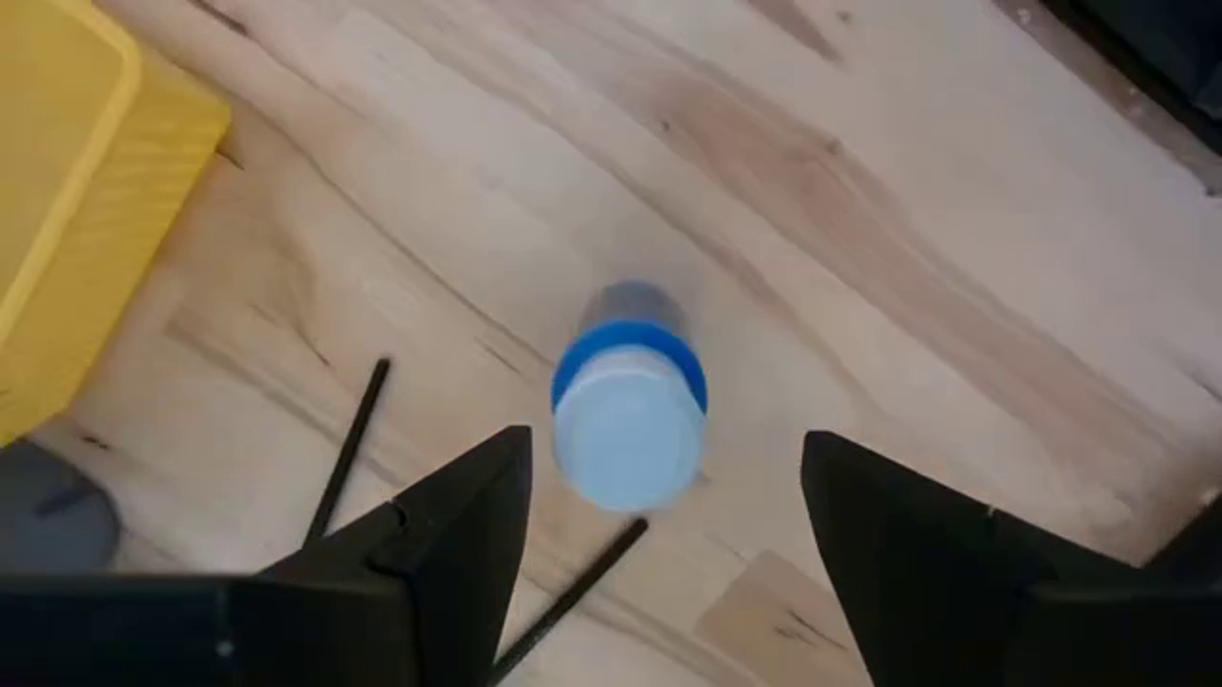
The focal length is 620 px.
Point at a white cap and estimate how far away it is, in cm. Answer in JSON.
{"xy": [631, 418], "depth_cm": 11.6}
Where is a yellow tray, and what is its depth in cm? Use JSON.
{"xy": [111, 123], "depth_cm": 14.3}
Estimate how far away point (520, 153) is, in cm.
19.7
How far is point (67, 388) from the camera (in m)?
0.201
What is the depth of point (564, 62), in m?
0.190
